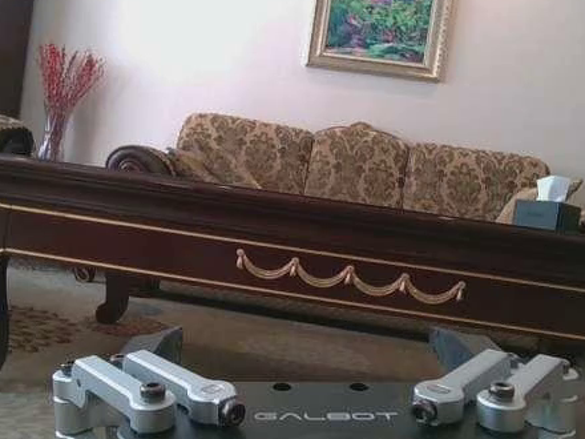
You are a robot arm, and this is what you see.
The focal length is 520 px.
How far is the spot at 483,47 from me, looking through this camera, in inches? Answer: Roughly 122.3 inches
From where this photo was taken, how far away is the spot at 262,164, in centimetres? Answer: Roughly 286.5 centimetres
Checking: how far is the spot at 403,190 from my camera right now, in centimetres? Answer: Roughly 284.2 centimetres
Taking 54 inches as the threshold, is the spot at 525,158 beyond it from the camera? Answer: Yes
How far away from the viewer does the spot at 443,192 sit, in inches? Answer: Roughly 109.6 inches
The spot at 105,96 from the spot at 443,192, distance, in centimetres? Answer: Roughly 215.0 centimetres
